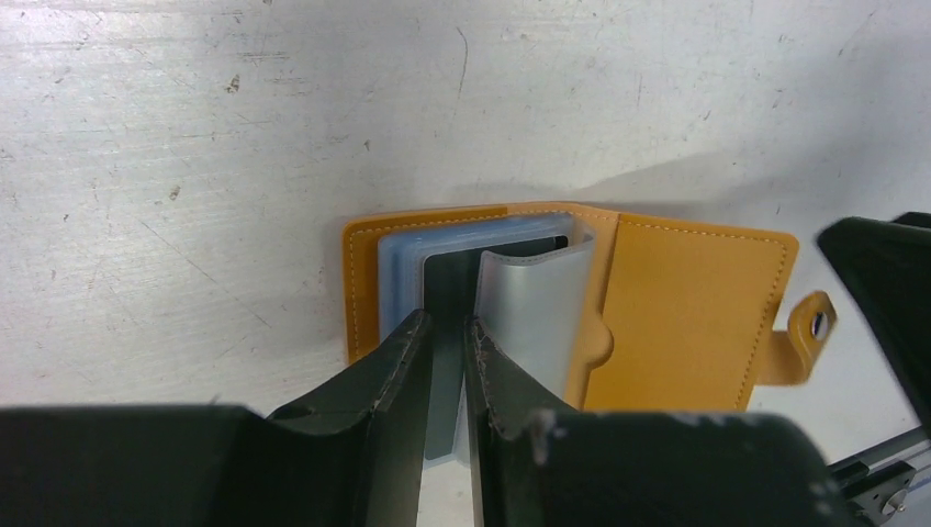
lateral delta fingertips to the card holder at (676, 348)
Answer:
Right: 3.1 inches
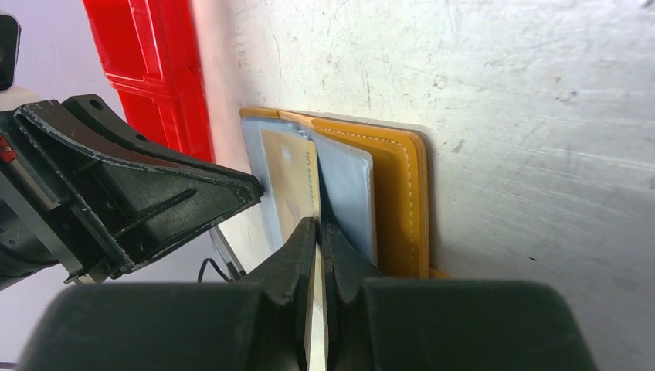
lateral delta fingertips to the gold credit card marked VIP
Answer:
Left: 0.5 inches
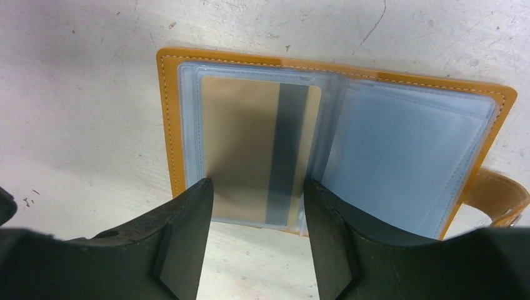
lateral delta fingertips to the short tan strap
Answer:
Right: 4.8 inches
